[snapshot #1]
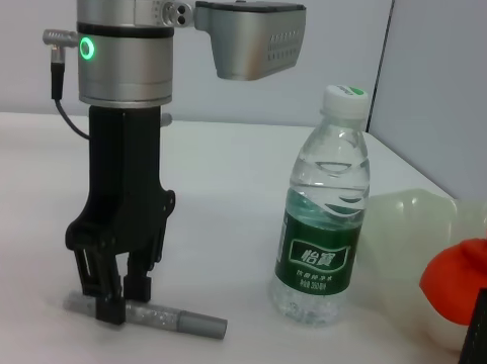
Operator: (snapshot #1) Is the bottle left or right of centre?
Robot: Right
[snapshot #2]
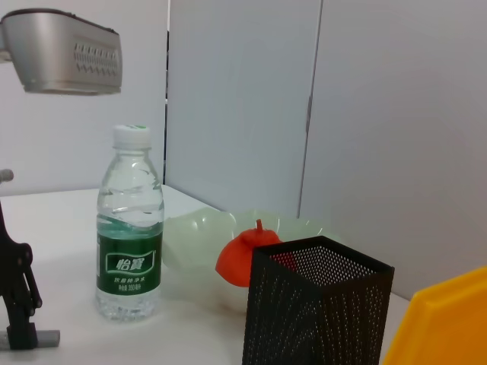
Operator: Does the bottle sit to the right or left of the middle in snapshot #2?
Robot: Left
